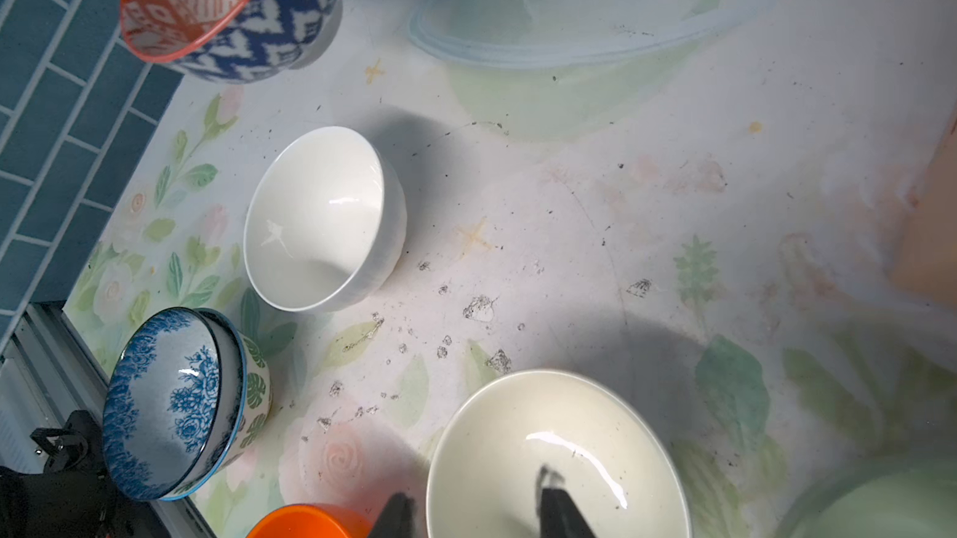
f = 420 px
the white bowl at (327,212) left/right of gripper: Left.
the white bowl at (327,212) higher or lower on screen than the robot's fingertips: Higher.
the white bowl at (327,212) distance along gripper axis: 23.9 centimetres.
